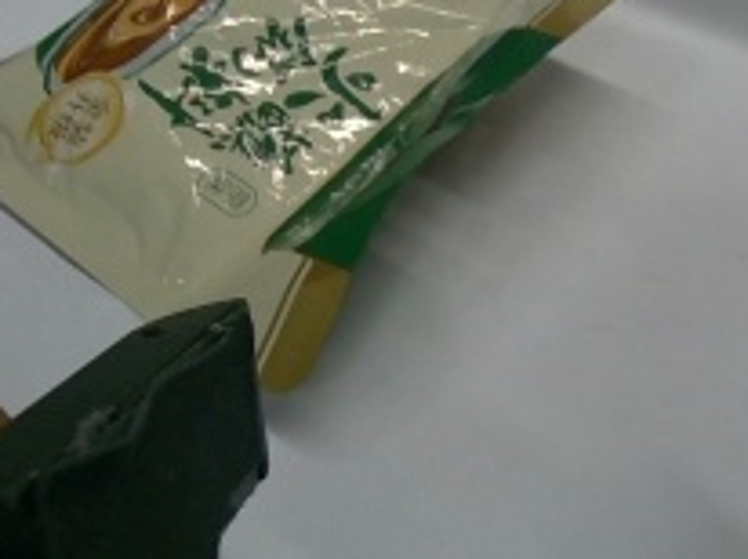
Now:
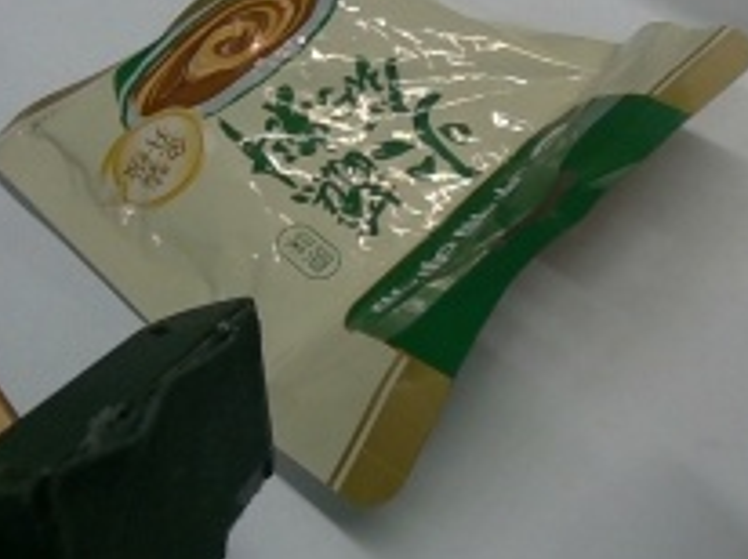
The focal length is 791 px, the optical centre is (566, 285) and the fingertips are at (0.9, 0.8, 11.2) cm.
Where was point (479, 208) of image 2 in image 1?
[383, 144]
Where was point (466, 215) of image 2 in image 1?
[372, 151]
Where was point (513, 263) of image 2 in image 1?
[398, 178]
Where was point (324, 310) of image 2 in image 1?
[245, 240]
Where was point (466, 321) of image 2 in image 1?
[360, 227]
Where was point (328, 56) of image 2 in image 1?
[240, 19]
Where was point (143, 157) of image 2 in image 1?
[67, 119]
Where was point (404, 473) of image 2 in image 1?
[312, 362]
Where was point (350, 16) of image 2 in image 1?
out of view
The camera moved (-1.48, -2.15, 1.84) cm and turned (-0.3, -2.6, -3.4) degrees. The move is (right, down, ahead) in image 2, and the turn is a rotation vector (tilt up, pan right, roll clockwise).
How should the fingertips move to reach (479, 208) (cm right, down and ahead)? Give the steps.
Match in image 1: (383, 144)
Lens distortion: small
With the camera's turn undone = (383, 144) rotated by (0.3, 2.6, 3.4) degrees = (429, 132)
Shift in y = 132 - 208 = -76 px
Pixels from centre = 132 - 285 = -153 px
Depth = (focal length * move down - pixels from centre * move ahead) / shift = (791 * (-2.15) - (-153) * 1.84) / (-76) = (-1700.65 - (-281.52)) / (-76) = -1419.13 / (-76) = 18.7 cm
Right of the camera = (x - centre x) * depth / focal length = (479 - 566) * 18.7 / 791 = -2.1 cm
Down from the camera = (y - centre y) * depth / focal length = (208 - 285) * 18.7 / 791 = -1.8 cm
Offset = (right, down, depth) - fingertips = (-2.1, -1.8, 18.7) - (0.9, 0.8, 11.2) = (-3.0, -2.6, 7.5) cm
Would closing now pinch that exact spot? no
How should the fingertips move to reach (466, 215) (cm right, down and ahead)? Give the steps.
Match in image 1: (372, 151)
Lens distortion: small
With the camera's turn undone = (372, 151) rotated by (0.3, 2.6, 3.4) degrees = (418, 138)
Shift in y = 138 - 215 = -77 px
Pixels from centre = 138 - 285 = -147 px
Depth = (focal length * move down - pixels from centre * move ahead) / shift = (791 * (-2.15) - (-147) * 1.84) / (-77) = (-1700.65 - (-270.48)) / (-77) = -1430.17 / (-77) = 18.6 cm
Right of the camera = (x - centre x) * depth / focal length = (466 - 566) * 18.6 / 791 = -2.4 cm
Down from the camera = (y - centre y) * depth / focal length = (215 - 285) * 18.6 / 791 = -1.6 cm
Offset = (right, down, depth) - fingertips = (-2.4, -1.6, 18.6) - (0.9, 0.8, 11.2) = (-3.3, -2.4, 7.4) cm
Would closing now pinch that exact spot? no
